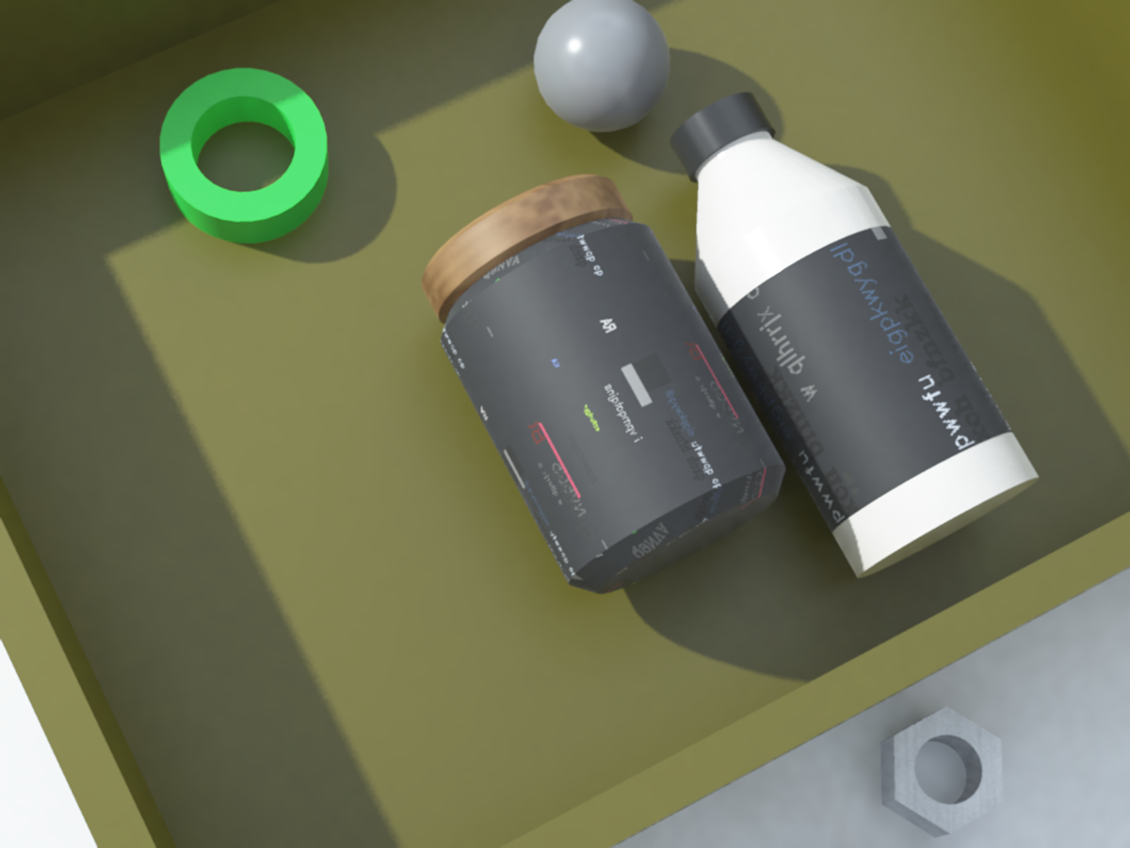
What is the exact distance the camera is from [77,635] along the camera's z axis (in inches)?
23.20

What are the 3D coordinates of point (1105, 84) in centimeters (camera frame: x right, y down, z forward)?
(17.9, -11.2, 66.3)

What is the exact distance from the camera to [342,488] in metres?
0.608

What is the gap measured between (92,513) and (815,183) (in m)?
0.236

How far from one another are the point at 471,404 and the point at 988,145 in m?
0.192

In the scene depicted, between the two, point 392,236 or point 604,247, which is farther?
point 392,236

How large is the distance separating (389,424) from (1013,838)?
0.740ft

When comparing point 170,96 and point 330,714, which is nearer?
point 330,714

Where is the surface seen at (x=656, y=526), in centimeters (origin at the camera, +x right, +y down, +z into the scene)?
(2.5, 2.8, 54.4)

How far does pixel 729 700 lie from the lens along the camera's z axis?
600 mm

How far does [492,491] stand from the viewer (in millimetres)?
611

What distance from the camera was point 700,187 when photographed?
60.9 centimetres

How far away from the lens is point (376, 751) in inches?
23.13

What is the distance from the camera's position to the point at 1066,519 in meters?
0.624

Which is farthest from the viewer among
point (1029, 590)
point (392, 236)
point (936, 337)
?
point (392, 236)

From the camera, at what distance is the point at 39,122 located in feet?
2.071

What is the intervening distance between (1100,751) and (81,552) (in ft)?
1.026
